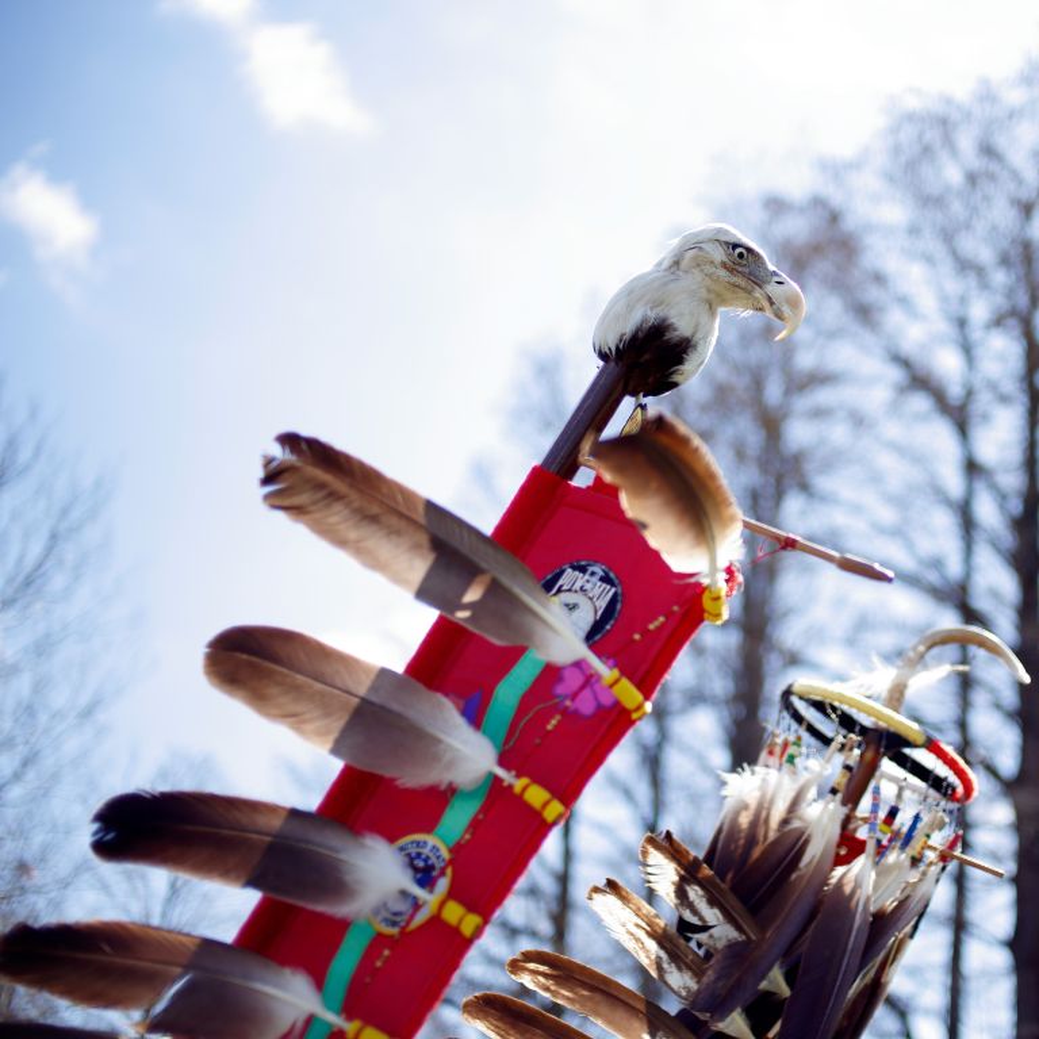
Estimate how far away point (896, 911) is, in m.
2.982
